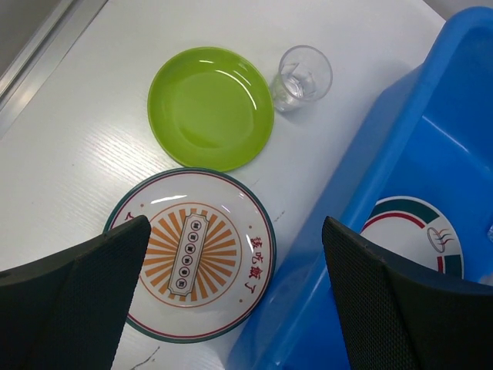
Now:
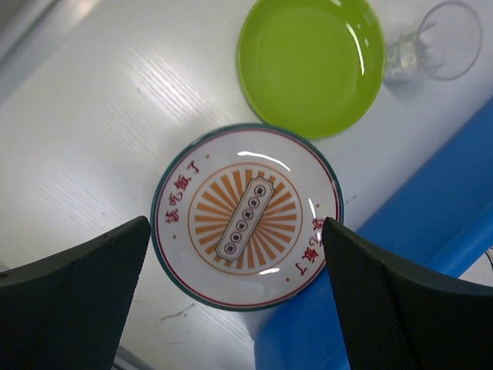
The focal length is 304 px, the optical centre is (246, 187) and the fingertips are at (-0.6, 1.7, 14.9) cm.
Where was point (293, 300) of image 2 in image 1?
[250, 317]
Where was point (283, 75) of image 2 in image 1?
[192, 126]
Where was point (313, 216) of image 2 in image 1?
[248, 237]
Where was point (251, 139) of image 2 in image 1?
[177, 182]
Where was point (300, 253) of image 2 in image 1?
[247, 273]
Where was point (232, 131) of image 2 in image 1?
[158, 178]
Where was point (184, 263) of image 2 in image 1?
[141, 308]
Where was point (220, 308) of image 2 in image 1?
[185, 343]
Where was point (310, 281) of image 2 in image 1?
[261, 296]
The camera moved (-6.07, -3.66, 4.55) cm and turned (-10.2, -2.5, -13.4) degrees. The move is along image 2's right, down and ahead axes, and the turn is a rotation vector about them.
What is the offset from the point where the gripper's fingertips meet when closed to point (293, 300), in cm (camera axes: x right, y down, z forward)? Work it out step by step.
Match in image 1: (250, 317)
Lens distortion: small
Without the rotation = (250, 317) rotated by (10.2, 2.5, 13.4) degrees = (240, 256)
Disparity in x = 240 - 293 = -53 px
Pixels from centre = 240 - 246 = -6 px
Depth = (focal length · move right - pixels from centre · move ahead) / disparity = (304 · (-6.07) - (-6) · 4.55) / (-53) = (-1845.28 - (-27.3)) / (-53) = -1817.98 / (-53) = 34.3 cm
Right of the camera = (x - centre x) · depth / focal length = (293 - 246) · 34.3 / 304 = 5.3 cm
Down from the camera = (y - centre y) · depth / focal length = (300 - 187) · 34.3 / 304 = 12.7 cm
From the fingertips = (right, down, depth) - fingertips = (5.3, 12.7, 34.3) - (-0.6, 1.7, 14.9) = (5.9, 11.0, 19.4) cm
Between the fingers? no
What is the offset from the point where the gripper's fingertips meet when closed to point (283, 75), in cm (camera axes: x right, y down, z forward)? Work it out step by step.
Match in image 1: (192, 126)
Lens distortion: small
Without the rotation = (192, 126) rotated by (10.2, 2.5, 13.4) degrees = (226, 58)
Disparity in x = 226 - 283 = -57 px
Pixels from centre = 226 - 246 = -20 px
Depth = (focal length · move right - pixels from centre · move ahead) / disparity = (304 · (-6.07) - (-20) · 4.55) / (-57) = (-1845.28 - (-91)) / (-57) = -1754.28 / (-57) = 30.8 cm
Right of the camera = (x - centre x) · depth / focal length = (283 - 246) · 30.8 / 304 = 3.7 cm
Down from the camera = (y - centre y) · depth / focal length = (75 - 187) · 30.8 / 304 = -11.3 cm
From the fingertips = (right, down, depth) - fingertips = (3.7, -11.3, 30.8) - (-0.6, 1.7, 14.9) = (4.3, -13.0, 15.9) cm
Between the fingers? no
